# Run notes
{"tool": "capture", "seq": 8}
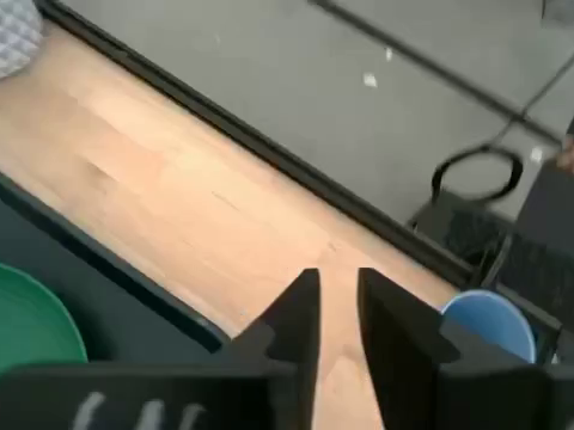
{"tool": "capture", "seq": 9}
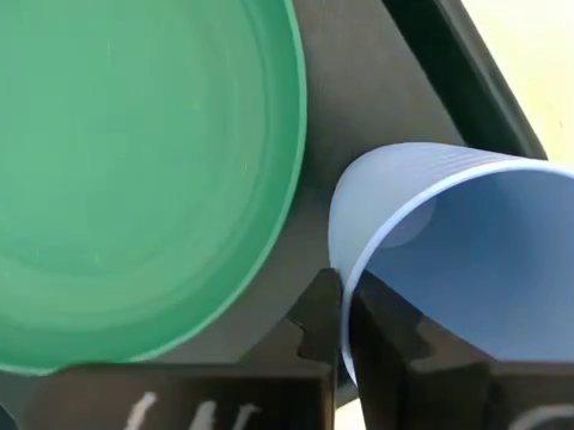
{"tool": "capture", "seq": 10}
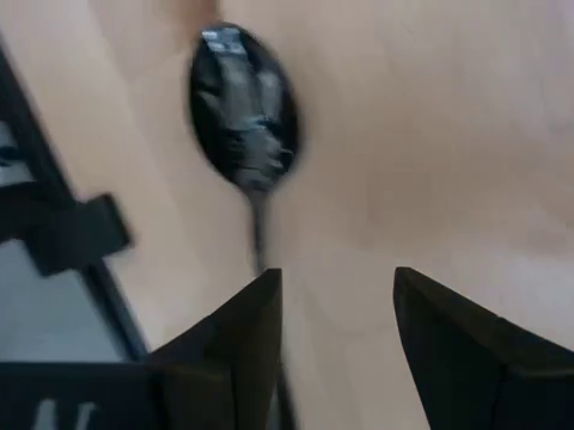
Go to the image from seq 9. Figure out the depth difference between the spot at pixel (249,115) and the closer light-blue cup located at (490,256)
46 mm
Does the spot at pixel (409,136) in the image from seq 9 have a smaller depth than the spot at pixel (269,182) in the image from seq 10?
no
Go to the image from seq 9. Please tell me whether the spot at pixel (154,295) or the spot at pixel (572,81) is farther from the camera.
the spot at pixel (154,295)
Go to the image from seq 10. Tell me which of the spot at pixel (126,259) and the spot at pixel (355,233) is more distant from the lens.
the spot at pixel (126,259)
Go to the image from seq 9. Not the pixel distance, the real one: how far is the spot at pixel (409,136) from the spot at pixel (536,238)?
80 mm
